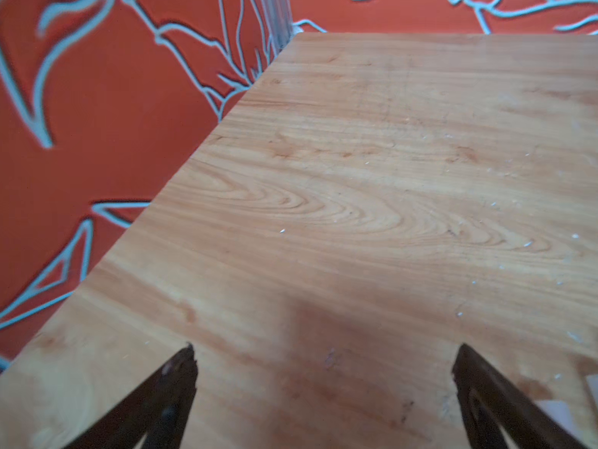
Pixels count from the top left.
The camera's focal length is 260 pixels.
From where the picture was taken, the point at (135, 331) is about 20.3 centimetres away.
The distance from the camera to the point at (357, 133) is 27.5 centimetres.
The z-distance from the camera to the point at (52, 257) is 26.2 centimetres.
